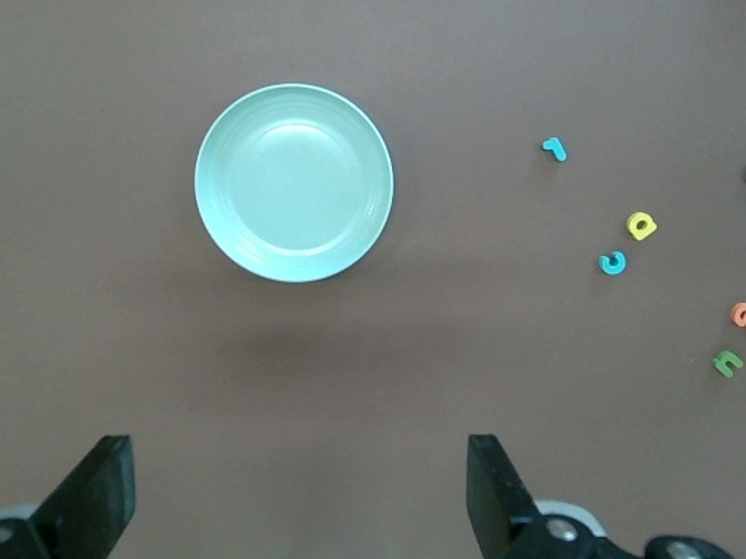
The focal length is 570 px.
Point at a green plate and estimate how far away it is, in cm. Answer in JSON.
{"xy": [293, 182], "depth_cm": 58.4}
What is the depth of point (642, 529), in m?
0.646
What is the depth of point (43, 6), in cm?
56.3
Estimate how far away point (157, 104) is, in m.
0.578
